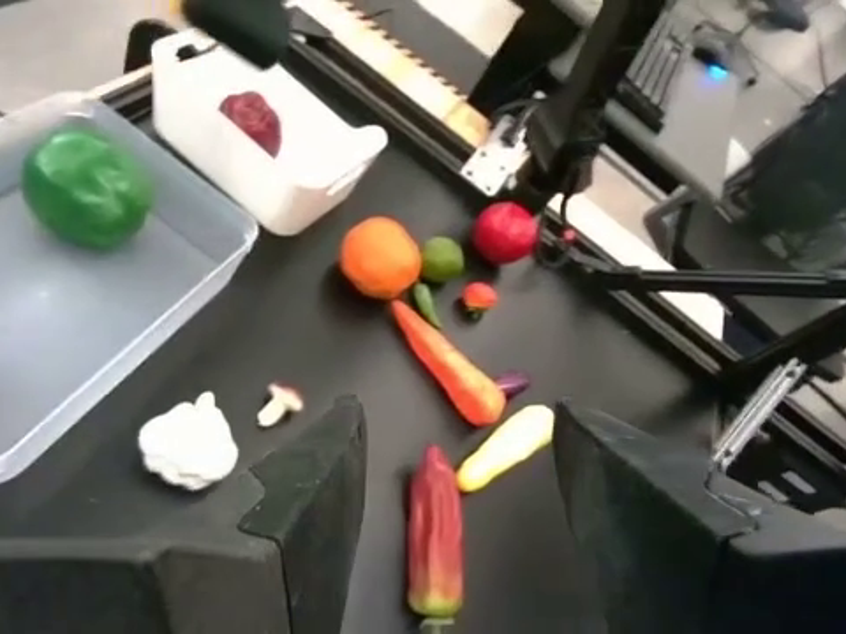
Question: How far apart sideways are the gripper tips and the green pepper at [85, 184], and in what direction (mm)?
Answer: 244 millimetres left or so.

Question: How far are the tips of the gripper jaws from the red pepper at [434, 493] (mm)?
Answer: roughly 355 millimetres

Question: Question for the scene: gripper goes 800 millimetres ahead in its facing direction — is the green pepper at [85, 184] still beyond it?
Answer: No.

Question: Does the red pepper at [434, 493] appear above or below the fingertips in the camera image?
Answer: The red pepper at [434, 493] appears below the fingertips in the camera image.

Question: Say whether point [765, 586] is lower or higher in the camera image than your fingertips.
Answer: In the camera image, point [765, 586] appears lower than the fingertips.

